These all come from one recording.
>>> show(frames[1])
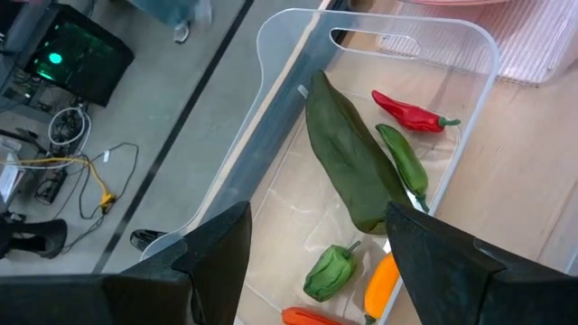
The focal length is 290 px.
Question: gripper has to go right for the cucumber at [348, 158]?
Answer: yes

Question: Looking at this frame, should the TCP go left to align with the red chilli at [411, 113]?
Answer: no

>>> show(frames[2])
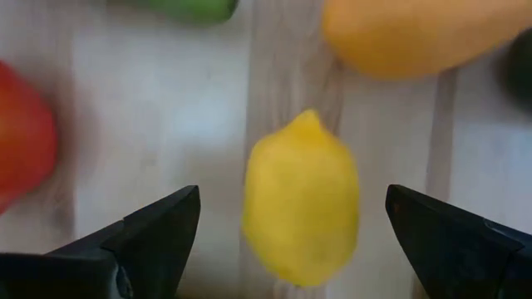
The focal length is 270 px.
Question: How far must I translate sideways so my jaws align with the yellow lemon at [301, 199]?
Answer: Roughly 0.3 cm right.

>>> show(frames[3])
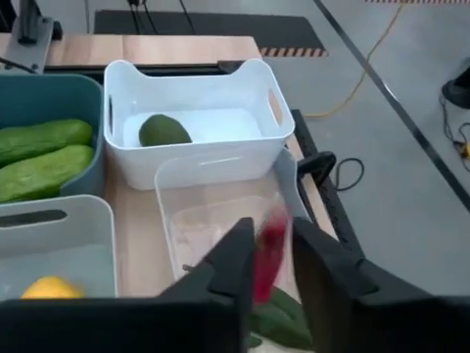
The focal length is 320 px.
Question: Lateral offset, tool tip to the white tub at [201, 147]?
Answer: It's 5.1 cm left.

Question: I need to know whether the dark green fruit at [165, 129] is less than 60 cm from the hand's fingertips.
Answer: yes

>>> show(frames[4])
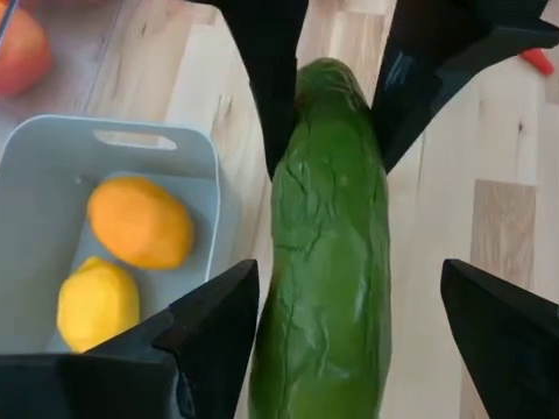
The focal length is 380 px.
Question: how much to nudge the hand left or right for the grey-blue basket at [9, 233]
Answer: 20.7 cm left or so.

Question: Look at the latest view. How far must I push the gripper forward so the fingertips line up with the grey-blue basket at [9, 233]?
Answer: 12.4 cm forward.

